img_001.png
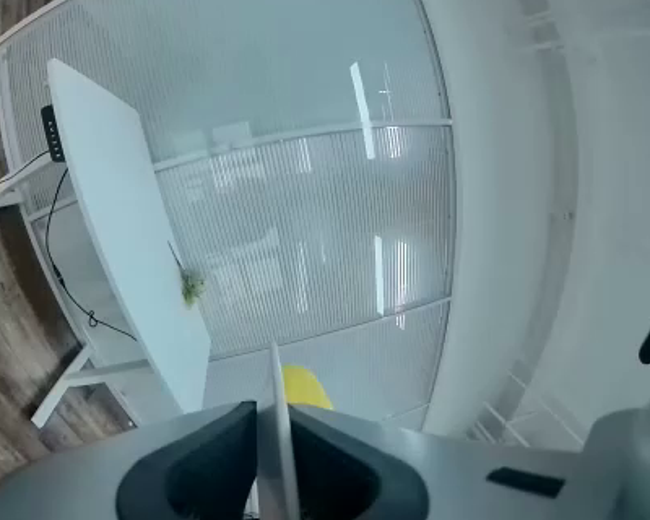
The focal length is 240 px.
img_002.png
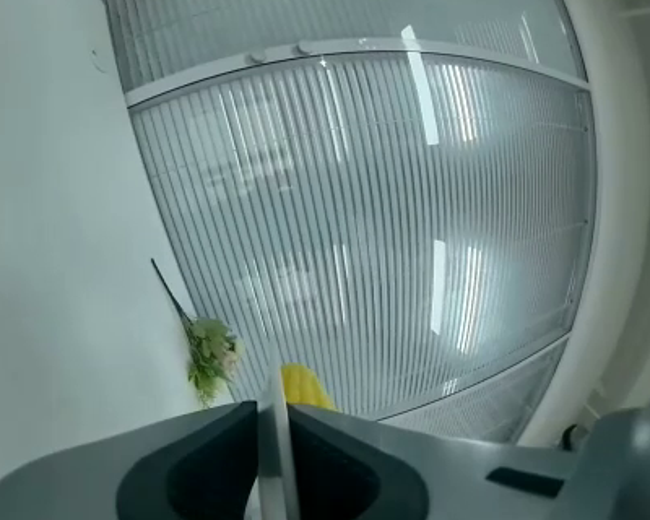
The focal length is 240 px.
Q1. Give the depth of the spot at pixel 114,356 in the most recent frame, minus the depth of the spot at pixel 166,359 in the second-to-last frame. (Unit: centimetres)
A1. -41.0 centimeters

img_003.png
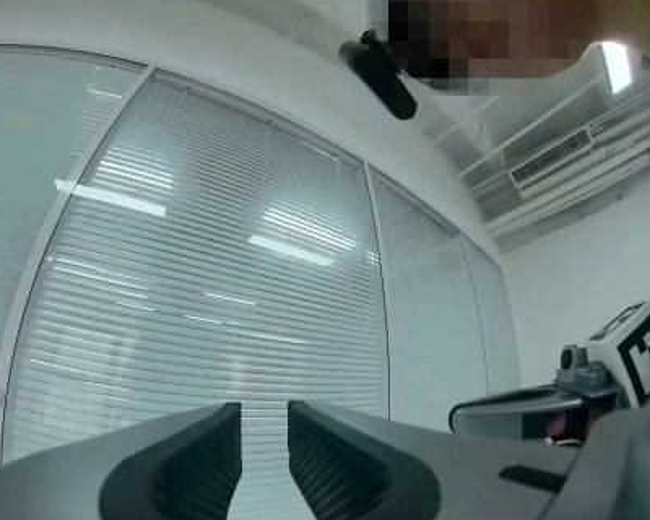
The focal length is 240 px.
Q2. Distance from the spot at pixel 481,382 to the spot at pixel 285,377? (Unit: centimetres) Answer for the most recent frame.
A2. 147.6 centimeters

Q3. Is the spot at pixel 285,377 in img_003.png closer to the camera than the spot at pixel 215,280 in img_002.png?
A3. No

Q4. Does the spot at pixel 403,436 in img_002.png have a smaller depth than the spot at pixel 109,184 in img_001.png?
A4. Yes

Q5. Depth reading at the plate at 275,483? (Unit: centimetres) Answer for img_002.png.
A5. 7.2 centimeters

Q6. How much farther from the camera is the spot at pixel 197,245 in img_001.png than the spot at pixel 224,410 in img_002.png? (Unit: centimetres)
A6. 97.0 centimeters

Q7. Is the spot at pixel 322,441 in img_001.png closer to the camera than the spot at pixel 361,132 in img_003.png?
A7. Yes

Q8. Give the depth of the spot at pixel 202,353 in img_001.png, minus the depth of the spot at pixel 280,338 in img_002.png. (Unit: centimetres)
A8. 37.8 centimeters

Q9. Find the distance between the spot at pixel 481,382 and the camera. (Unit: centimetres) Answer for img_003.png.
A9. 141.4 centimeters

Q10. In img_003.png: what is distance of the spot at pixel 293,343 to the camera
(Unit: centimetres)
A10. 65.7 centimeters

